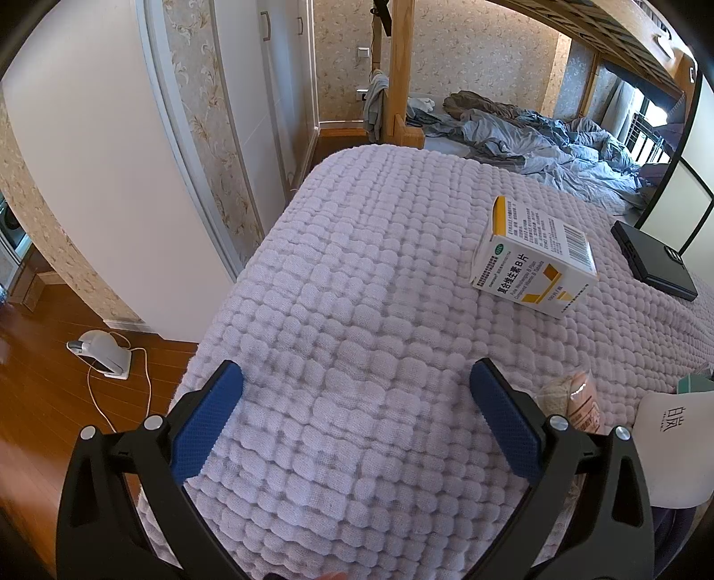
### How far is pixel column 299, row 426 from me, looking through this camera? Give it in centimeters. Digits only.
9.9

### How far into the scene is pixel column 273, row 307, counting from the camera? Give it in centimeters. Digits only.
13.1

### How far off is pixel column 317, row 267 from whoever took this picture? Give it in centimeters. Digits only.
14.6

### How far from pixel column 283, row 72 is pixel column 299, row 426? Give it in centimeters. Digits only.
141.0

### Of pixel column 283, row 72 and pixel column 376, row 82, which has the smaller depth?
pixel column 283, row 72

### What is the distance between the camera and pixel column 472, row 383? Give it in centimeters. Digits only.
10.4

